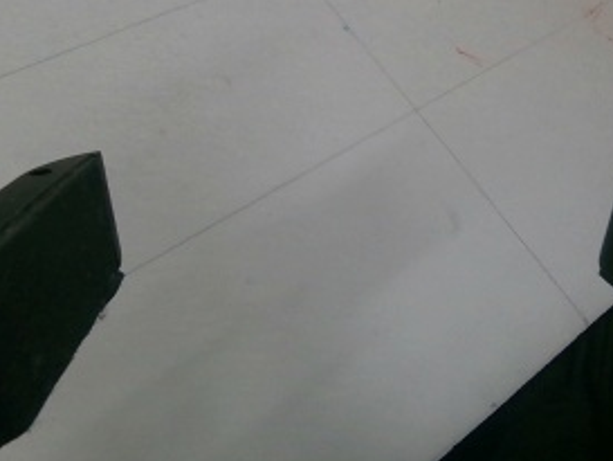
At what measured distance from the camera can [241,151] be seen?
185 millimetres

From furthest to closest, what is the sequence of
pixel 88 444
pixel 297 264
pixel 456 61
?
pixel 456 61
pixel 297 264
pixel 88 444

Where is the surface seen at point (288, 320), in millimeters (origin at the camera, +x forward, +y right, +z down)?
(165, -6, 30)

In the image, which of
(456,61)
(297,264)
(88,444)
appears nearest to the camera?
(88,444)

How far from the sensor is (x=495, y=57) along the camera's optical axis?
21.6 centimetres

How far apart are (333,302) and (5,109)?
138 mm

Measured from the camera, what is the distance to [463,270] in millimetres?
179

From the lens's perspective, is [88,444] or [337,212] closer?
[88,444]

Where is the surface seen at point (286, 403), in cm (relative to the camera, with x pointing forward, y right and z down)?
(15.6, -0.6, 5.5)

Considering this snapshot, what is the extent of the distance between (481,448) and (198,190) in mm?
130

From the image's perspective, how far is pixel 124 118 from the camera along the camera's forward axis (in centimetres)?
18.4

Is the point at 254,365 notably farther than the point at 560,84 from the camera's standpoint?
No

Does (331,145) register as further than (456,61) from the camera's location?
No

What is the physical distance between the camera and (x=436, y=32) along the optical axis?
217 mm

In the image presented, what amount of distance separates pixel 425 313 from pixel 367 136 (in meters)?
0.073

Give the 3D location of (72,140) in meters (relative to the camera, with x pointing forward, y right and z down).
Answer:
(0.178, -0.084, -0.033)

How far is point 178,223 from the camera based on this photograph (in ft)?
0.564

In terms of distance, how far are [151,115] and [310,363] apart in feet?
0.356

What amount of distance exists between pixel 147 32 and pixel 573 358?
208 millimetres

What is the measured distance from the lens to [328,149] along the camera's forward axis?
7.46 inches

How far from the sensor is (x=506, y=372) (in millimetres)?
168

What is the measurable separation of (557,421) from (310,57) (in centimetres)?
16.7

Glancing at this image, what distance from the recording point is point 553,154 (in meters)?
0.202
